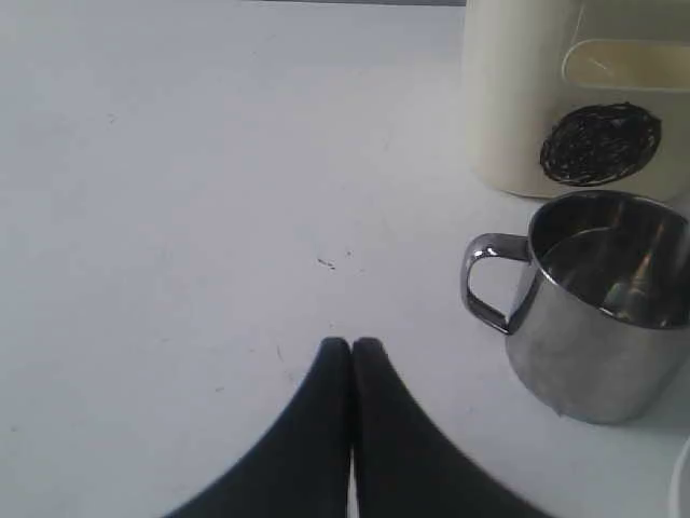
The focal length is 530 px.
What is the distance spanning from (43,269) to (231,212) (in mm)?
119

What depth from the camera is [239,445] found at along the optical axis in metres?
0.240

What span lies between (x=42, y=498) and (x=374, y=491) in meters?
0.222

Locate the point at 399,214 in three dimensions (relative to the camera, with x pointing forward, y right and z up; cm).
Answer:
(36.6, 3.9, 1.4)

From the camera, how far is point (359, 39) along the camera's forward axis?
60.3cm

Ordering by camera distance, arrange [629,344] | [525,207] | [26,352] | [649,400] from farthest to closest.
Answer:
[525,207]
[26,352]
[649,400]
[629,344]

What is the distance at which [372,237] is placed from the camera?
34.6cm

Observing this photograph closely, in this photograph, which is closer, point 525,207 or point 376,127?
point 525,207

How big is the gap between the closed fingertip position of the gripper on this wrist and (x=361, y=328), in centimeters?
17.1

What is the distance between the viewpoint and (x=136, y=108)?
48.1 centimetres

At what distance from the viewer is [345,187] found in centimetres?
39.0

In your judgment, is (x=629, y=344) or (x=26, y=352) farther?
(x=26, y=352)

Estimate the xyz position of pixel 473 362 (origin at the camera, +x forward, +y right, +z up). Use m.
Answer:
(0.273, 0.067, -0.065)

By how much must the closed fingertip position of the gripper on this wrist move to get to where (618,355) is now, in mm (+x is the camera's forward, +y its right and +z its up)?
(92, 107, -16)

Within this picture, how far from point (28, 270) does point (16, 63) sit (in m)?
0.340

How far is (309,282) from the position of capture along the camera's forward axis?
316mm

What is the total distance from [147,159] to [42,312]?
0.156 m

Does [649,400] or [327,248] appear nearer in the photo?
[649,400]

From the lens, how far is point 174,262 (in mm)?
330

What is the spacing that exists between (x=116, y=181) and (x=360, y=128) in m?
0.198

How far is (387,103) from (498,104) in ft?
0.564

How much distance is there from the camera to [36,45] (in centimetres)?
59.5

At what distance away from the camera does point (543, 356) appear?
0.781 ft

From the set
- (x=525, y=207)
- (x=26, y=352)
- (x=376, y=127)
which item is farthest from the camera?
(x=376, y=127)

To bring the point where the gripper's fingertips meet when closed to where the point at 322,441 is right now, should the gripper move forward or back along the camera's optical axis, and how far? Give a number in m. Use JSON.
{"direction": "back", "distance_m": 0.043}

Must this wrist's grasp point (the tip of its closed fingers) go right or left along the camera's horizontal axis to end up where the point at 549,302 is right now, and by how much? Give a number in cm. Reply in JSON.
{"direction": "right", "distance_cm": 8.1}

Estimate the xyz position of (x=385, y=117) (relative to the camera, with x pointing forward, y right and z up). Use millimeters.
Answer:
(468, 37, 104)
